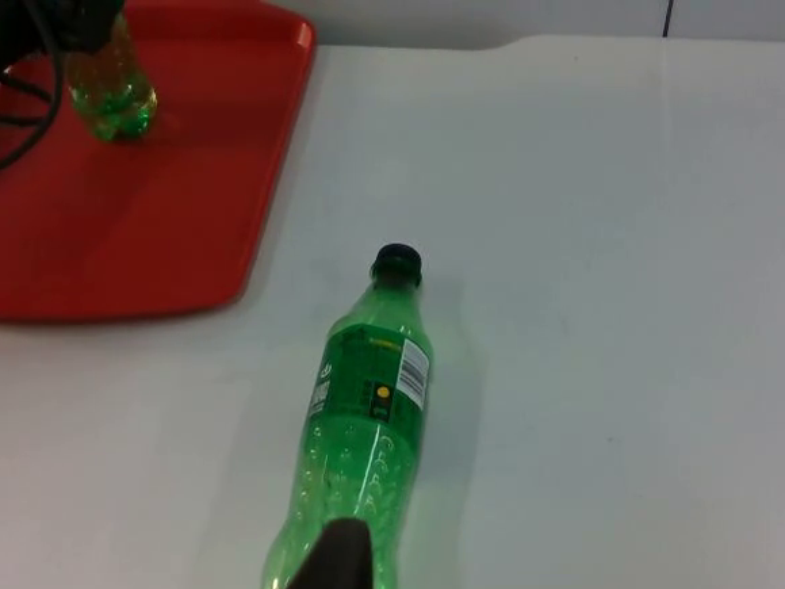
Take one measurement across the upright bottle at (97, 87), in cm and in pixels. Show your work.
True size ≈ 5.8 cm
Endpoints: (71, 98), (142, 69)
Size in pixels = √((142 - 71)² + (98 - 69)²) = 77 px
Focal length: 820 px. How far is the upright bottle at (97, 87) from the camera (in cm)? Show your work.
Distance from the camera = focal length · true size / size in pixels = 820 · 5.8 / 77 = 61.8 cm
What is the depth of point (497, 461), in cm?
45.2
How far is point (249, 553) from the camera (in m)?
0.43
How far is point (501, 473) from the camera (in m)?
0.45
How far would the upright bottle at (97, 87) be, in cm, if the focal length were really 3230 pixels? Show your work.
Distance from the camera = focal length · true size / size in pixels = 3230 · 5.8 / 77 = 243.3 cm
